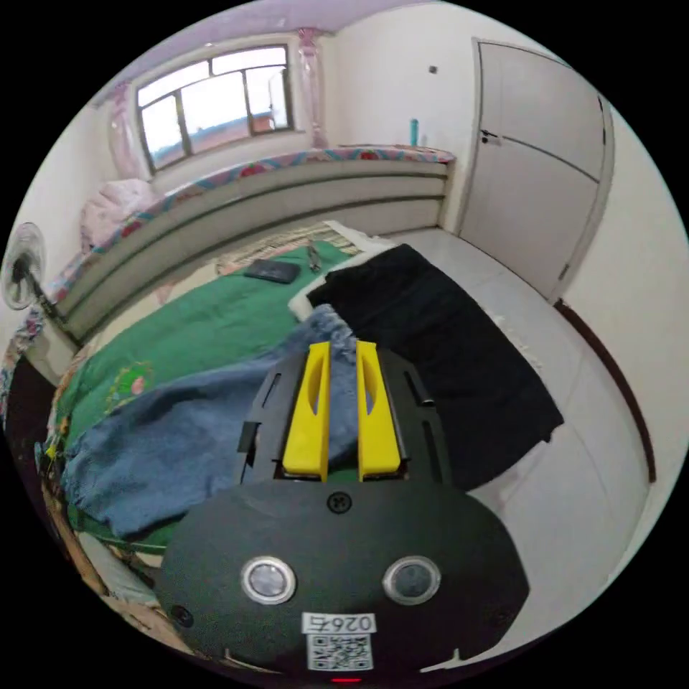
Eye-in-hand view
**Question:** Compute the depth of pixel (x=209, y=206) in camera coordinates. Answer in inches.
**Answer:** Looks like 38.4 inches.

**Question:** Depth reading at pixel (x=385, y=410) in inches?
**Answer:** I'd say 3.1 inches.

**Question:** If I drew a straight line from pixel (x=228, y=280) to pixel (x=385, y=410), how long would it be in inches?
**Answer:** Close to 30.2 inches.

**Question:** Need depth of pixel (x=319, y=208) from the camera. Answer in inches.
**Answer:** That's 54.4 inches.

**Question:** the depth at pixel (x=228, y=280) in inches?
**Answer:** 25.1 inches.

